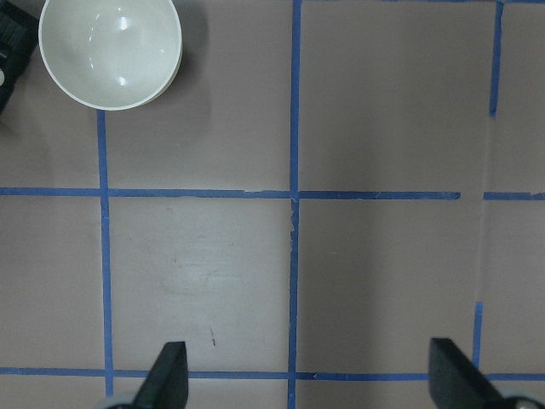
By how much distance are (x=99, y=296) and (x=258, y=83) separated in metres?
0.34

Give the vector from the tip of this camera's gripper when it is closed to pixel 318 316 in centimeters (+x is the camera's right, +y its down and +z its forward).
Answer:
(4.5, 8.6, 35.2)

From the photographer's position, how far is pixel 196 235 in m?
0.50

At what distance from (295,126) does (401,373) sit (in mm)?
350

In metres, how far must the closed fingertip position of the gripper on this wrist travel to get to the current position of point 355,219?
0.35

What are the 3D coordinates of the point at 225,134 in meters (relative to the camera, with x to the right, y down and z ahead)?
(-0.061, -0.089, 0.490)

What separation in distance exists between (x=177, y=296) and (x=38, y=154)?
249 mm

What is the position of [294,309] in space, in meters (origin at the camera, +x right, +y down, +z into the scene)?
(0.025, 0.134, 0.511)

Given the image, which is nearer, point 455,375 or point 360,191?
point 455,375

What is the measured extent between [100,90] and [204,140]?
13.3 centimetres

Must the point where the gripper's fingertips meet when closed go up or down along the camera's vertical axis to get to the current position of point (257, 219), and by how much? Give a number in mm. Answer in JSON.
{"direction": "up", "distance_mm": 41}

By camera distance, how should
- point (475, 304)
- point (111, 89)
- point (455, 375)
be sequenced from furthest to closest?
1. point (475, 304)
2. point (111, 89)
3. point (455, 375)

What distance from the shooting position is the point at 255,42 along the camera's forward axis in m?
0.48

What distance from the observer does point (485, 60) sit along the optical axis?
0.48 metres

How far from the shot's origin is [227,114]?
0.49 metres

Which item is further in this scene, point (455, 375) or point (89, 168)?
point (89, 168)

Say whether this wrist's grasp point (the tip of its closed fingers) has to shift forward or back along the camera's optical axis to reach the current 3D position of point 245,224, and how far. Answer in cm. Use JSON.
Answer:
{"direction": "forward", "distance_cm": 34.0}

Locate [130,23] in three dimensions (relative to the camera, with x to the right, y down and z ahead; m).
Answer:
(-0.174, -0.221, 0.476)

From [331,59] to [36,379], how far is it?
563 millimetres

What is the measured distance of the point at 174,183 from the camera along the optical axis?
49.6 centimetres

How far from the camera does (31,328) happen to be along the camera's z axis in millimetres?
515

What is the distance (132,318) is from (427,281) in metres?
0.39

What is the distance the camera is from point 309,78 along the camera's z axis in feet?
1.58

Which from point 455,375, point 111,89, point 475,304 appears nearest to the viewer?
point 455,375

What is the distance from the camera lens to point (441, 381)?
0.439 ft

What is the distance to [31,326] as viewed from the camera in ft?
1.69

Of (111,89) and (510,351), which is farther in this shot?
(510,351)
